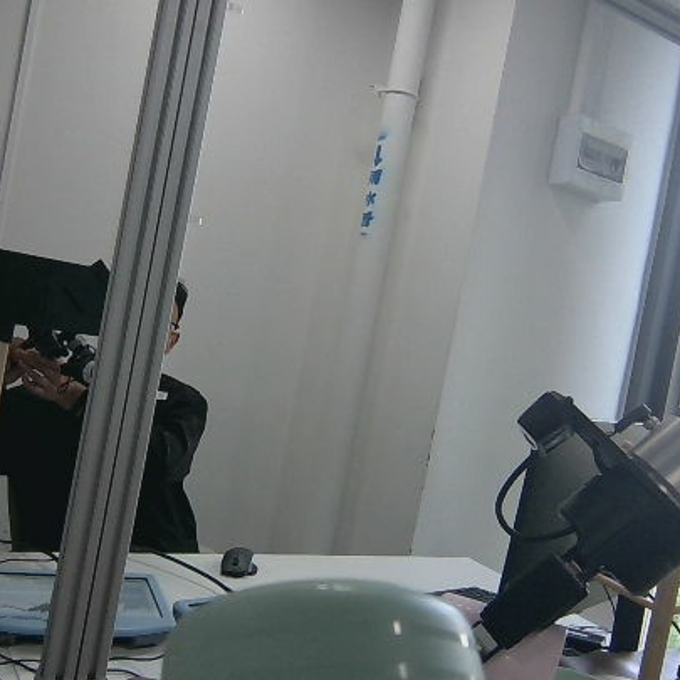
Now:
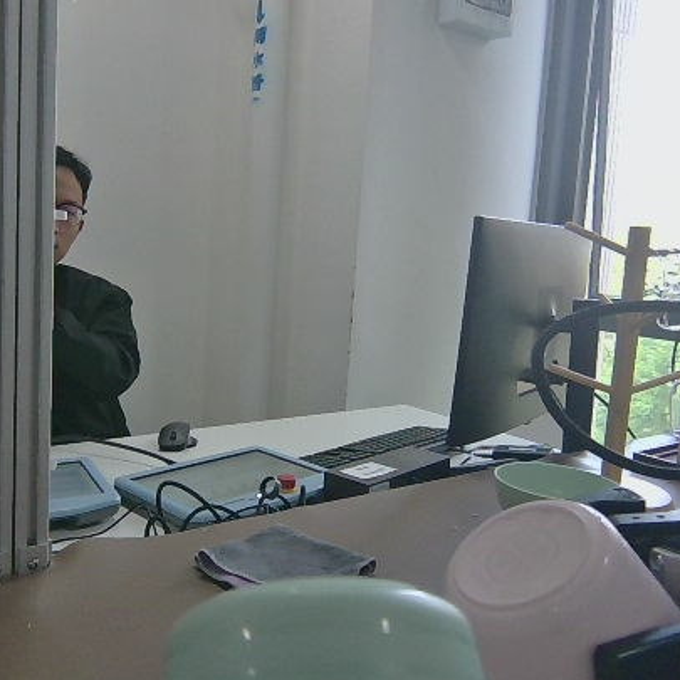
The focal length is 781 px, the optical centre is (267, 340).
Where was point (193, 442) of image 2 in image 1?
[254, 570]
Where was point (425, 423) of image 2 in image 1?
[483, 584]
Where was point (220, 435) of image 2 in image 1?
[280, 566]
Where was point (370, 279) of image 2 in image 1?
[452, 419]
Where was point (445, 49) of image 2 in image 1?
[553, 207]
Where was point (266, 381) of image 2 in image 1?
[338, 502]
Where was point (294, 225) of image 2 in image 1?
[385, 356]
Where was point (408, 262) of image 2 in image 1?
[493, 407]
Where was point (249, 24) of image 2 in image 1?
[366, 164]
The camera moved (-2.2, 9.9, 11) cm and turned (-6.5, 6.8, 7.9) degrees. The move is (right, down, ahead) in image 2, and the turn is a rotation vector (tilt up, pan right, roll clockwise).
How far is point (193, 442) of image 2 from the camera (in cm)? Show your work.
In image 1: (254, 570)
Lens distortion: small
With the camera's turn undone = (254, 570) rotated by (6.5, -6.8, -7.9) degrees = (188, 484)
Parallax in y = 484 - 442 = 42 px
Pixels from centre = 484 - 340 = 144 px
Depth = (focal length * move down - pixels from centre * move ahead) / parallax = (781 * 9.9 - 144 * 11) / 42 = (7731.9 - 1584) / 42 = 6147.9 / 42 = 146.4 cm
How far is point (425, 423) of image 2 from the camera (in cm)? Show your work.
In image 1: (483, 584)
Lens distortion: small
With the camera's turn undone = (483, 584) rotated by (6.5, -6.8, -7.9) degrees = (406, 461)
Parallax in y = 461 - 423 = 38 px
Pixels from centre = 461 - 340 = 121 px
Depth = (focal length * move down - pixels from centre * move ahead) / parallax = (781 * 9.9 - 121 * 11) / 38 = (7731.9 - 1331) / 38 = 6400.9 / 38 = 168.4 cm
